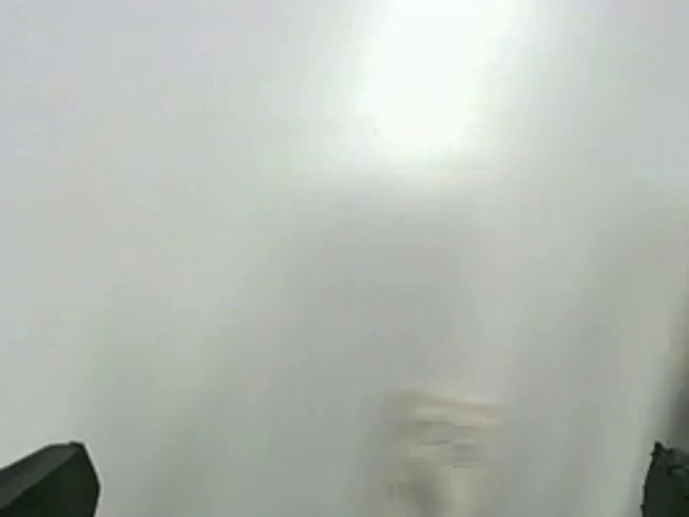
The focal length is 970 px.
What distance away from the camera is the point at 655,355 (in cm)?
29.8

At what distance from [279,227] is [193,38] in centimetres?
6.2

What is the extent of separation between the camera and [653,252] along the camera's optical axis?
0.973 feet

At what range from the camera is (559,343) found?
0.30 metres

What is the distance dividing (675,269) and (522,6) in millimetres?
93

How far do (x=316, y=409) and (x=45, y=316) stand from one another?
3.50 inches

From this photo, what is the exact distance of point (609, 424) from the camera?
30.0 cm

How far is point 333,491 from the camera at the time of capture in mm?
304

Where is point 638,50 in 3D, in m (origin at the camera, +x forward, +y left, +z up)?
(0.294, -0.089, 0.063)

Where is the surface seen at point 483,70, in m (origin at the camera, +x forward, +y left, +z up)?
(0.296, -0.042, 0.056)

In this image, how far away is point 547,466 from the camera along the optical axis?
0.987 feet

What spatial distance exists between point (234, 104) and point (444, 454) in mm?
123

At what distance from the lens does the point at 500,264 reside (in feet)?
0.98

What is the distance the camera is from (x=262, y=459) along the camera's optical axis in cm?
30.4

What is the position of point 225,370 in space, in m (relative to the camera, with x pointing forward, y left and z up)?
(0.304, 0.037, -0.035)

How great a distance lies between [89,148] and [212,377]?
0.259 feet

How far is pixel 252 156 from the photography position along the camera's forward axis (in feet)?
0.98
